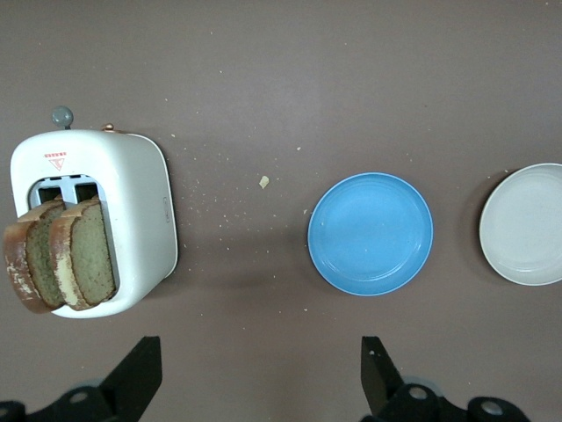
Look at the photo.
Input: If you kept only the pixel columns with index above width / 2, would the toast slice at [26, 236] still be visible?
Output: no
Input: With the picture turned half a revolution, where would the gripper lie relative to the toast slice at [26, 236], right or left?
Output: left
